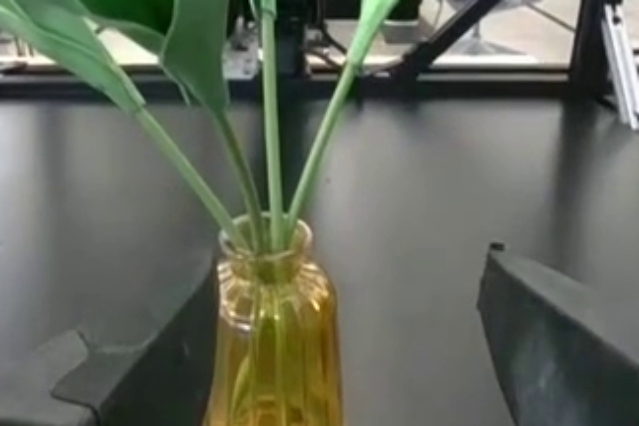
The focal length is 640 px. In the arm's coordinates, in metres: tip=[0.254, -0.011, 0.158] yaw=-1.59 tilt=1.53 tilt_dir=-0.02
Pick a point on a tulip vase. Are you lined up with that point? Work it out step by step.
Tulip vase: at (275, 375)
Going straight down, the gripper lands: below the image
Offset right in the image ≈ -0.018 m
Offset up in the image ≈ 0.096 m
Image right, in the arm's axes = (cos(yaw), sin(yaw)) = (cos(-1.59), sin(-1.59)) = (-0.019, -1.000)
Image up, in the arm's axes = (-sin(yaw), cos(yaw)) = (1.000, -0.019)
Move = offset right × image right + offset up × image up = -0.018 × (-0.019, -1.000) + 0.096 × (1.000, -0.019) = (0.096, 0.016) m
New position = tip + move = (0.254, -0.011) + (0.096, 0.016) = (0.350, 0.005) m
Length of the move = √(0.096² + 0.016²) = 0.097 m
Lined up (within 0.02 m)? 0.097 ≥ 0.02, so no
